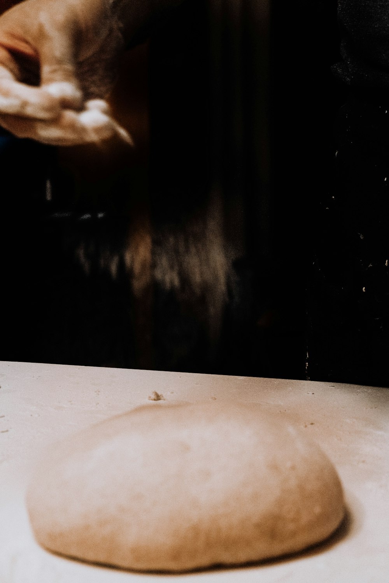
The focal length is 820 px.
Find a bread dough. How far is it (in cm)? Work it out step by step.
Location: (185, 489)
Edge pixels: (27, 496), (339, 482)
Size in pixels = √((339 − 27)² + (496 − 482)²) = 312 px
True size ≈ 24.0 cm
Distance from the camera = focal length × true size / size in pixels = 820 × 24.0 / 312 = 63.1 cm
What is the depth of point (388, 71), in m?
0.86
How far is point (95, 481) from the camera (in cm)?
63.4
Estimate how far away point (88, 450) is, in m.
0.66
